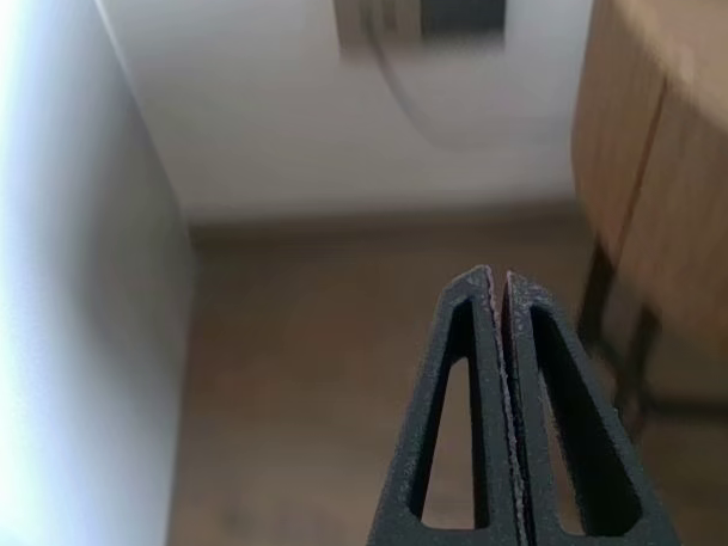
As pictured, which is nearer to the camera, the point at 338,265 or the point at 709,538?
the point at 709,538

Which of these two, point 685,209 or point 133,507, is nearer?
point 685,209

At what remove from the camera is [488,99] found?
2.908 ft

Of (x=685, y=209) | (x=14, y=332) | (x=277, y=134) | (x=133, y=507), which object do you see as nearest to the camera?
(x=685, y=209)

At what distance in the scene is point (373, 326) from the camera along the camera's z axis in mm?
966

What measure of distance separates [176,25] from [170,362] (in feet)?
1.174

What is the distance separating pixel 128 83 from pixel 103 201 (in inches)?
6.21

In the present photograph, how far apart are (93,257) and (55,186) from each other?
8.2cm

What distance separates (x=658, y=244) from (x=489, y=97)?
47.2cm

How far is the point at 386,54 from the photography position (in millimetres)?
826

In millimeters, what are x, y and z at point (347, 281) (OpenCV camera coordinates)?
(-19, 12, 1008)

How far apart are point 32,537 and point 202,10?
1.648 feet

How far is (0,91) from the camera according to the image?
23.23 inches

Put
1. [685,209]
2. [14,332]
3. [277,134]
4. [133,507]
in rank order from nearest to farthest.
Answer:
[685,209], [14,332], [133,507], [277,134]

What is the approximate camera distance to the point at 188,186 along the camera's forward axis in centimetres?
97.4

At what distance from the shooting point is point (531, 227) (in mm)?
1031

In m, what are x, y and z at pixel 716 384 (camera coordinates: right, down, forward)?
(0.426, 0.134, 0.907)

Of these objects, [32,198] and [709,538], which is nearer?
[32,198]

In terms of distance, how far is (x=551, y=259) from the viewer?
100.4 centimetres

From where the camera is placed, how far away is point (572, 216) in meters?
1.036

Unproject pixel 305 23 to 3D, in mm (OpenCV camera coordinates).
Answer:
(-56, -247, 805)

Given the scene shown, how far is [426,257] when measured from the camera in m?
1.018

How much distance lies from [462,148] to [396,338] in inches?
9.50
